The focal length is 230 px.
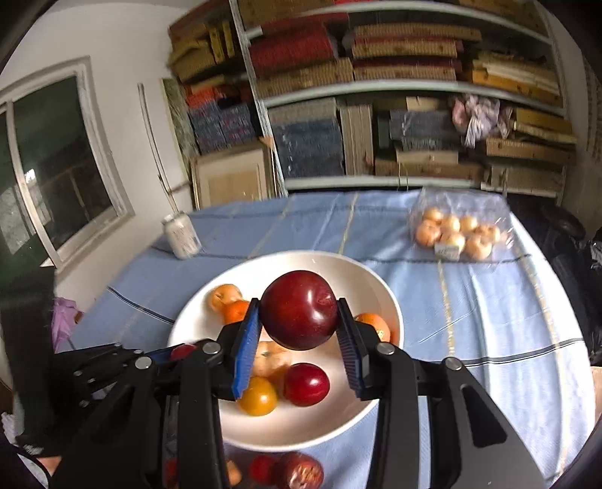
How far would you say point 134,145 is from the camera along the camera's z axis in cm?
107.6

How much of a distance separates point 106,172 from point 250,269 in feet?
4.515

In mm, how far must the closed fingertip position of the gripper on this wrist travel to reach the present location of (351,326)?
42

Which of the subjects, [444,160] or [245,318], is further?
[444,160]

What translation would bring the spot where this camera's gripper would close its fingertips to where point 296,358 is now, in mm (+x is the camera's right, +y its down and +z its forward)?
(-2, 79, 93)

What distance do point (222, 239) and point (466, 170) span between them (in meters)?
1.215

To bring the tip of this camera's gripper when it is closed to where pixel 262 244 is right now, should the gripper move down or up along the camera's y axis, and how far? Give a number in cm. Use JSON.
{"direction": "up", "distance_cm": 4.2}

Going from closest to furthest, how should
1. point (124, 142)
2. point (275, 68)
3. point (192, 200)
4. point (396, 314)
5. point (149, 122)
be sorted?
1. point (396, 314)
2. point (275, 68)
3. point (124, 142)
4. point (149, 122)
5. point (192, 200)

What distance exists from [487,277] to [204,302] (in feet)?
1.309

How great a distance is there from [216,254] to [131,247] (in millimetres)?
1102

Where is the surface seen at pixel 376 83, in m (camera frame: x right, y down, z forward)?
(0.384, -0.805, 0.875)

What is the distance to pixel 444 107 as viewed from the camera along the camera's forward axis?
896mm

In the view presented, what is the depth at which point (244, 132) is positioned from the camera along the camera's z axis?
1336 mm

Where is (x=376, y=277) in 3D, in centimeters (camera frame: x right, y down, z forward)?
(9.1, 3.4, 25.5)

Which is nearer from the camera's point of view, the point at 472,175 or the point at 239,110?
the point at 472,175

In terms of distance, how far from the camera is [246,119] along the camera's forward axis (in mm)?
1278

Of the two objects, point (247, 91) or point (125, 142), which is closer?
point (125, 142)

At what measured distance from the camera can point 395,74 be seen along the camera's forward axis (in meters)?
0.808

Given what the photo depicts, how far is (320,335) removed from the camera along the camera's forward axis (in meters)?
0.103

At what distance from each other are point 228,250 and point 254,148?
39.19 inches

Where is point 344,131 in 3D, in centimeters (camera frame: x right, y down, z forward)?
(25.0, -62.9, 111.9)

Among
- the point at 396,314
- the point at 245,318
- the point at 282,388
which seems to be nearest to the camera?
the point at 245,318

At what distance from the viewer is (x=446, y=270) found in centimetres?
27.9

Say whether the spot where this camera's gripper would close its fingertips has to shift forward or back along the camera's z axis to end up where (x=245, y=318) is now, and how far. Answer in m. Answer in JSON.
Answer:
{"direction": "back", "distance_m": 0.028}

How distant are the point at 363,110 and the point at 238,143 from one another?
0.810 metres

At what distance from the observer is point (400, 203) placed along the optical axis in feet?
1.481

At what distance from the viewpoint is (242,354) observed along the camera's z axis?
7.9 cm
